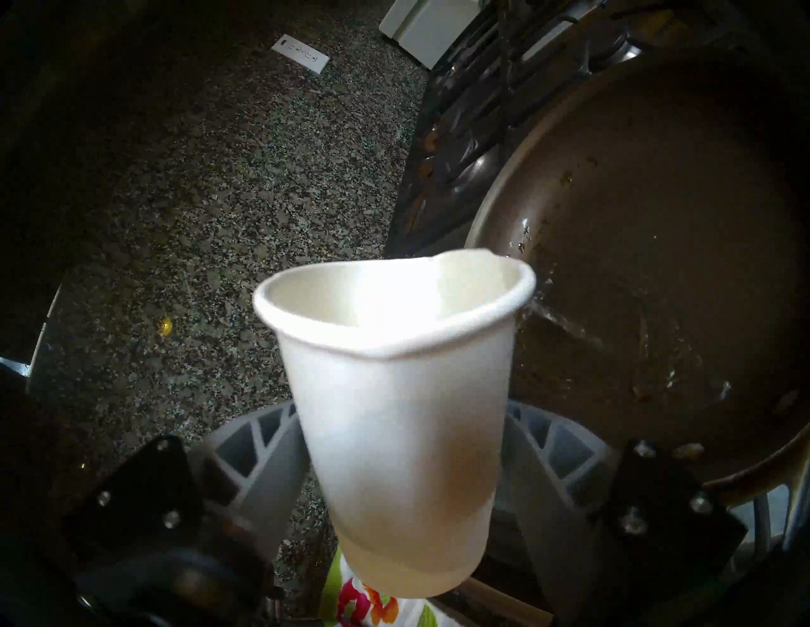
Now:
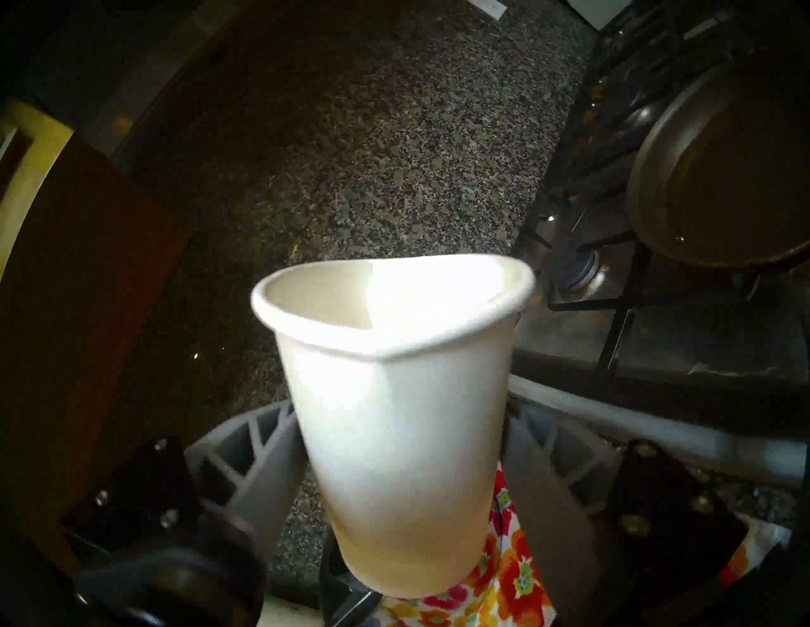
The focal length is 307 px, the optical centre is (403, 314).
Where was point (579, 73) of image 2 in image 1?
[412, 121]
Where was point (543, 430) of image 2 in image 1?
on the gripper
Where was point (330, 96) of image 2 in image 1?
[119, 193]
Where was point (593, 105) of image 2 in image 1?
[426, 159]
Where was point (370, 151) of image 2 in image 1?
[173, 253]
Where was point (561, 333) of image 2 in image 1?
hidden
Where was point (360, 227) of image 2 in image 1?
[173, 352]
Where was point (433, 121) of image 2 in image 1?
[250, 203]
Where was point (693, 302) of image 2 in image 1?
hidden
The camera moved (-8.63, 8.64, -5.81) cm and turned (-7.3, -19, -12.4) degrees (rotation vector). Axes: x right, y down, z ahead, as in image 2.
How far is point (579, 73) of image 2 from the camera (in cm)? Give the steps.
In image 1: (412, 121)
Lens distortion: too large to triangulate
Depth ≈ 61.9 cm
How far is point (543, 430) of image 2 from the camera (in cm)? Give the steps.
In image 1: it moves with the camera, so can't triangulate
Depth ≈ 8.7 cm
